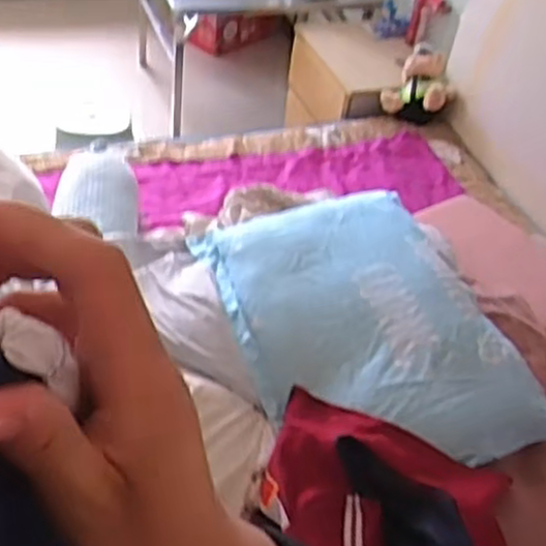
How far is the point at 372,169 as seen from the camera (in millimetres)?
2327

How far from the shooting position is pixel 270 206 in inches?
76.98

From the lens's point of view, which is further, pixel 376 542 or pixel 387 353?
pixel 387 353

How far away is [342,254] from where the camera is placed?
1.60 m

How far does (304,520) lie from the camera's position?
4.371 ft

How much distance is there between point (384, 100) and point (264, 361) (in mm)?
1225

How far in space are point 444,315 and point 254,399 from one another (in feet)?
1.28

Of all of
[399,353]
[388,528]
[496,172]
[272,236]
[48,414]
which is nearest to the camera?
[48,414]

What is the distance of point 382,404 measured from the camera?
56.34 inches

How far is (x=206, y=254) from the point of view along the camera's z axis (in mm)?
1710

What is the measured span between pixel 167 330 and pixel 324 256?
0.36 m

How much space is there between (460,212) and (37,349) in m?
2.01

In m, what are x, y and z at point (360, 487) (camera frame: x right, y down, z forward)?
(0.149, 0.367, 1.347)

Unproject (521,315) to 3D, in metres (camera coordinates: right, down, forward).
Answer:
(0.523, 0.091, 1.678)

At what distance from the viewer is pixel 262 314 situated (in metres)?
1.53

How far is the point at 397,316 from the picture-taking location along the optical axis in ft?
4.90

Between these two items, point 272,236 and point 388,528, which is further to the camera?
point 272,236

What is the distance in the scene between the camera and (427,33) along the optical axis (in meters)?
2.56

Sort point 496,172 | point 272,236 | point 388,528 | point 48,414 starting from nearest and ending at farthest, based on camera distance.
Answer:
point 48,414, point 388,528, point 272,236, point 496,172

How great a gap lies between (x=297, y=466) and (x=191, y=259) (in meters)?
0.54

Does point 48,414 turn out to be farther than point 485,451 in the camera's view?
No

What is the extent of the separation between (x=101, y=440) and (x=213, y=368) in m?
1.27

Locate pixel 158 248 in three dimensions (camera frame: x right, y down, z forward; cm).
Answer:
(-25.8, -5.5, 175.7)
